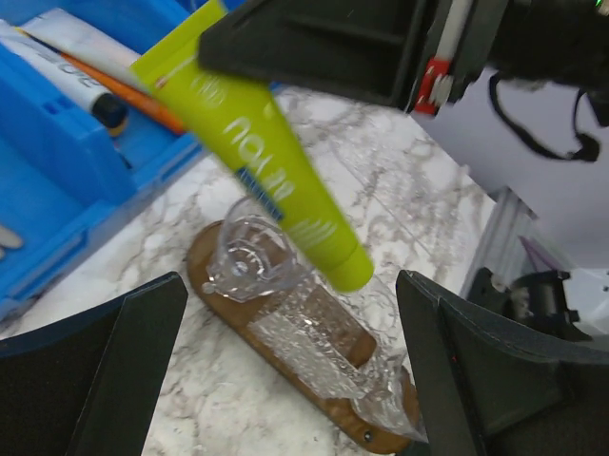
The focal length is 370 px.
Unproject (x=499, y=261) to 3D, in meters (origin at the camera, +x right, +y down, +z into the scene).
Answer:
(0.317, 0.048, 0.615)

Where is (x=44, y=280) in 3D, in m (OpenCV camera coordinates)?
(-0.210, 0.038, 0.294)

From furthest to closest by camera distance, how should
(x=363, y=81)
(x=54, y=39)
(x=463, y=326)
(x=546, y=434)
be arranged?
(x=54, y=39) → (x=363, y=81) → (x=463, y=326) → (x=546, y=434)

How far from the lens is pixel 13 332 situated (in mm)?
296

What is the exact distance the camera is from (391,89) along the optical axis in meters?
0.140

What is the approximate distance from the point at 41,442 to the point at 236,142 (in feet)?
0.394

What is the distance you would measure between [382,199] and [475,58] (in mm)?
420

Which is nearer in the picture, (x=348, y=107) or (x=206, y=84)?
(x=206, y=84)

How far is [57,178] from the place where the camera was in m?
0.331

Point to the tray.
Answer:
[328, 409]

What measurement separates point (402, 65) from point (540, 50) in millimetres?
55

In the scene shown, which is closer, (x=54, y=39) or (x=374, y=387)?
(x=374, y=387)

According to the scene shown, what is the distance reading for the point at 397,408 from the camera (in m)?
0.305

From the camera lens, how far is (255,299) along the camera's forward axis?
0.369m

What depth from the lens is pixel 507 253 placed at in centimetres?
63.4

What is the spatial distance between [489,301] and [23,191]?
58.0 cm

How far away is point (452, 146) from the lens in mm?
692

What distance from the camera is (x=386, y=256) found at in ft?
1.664
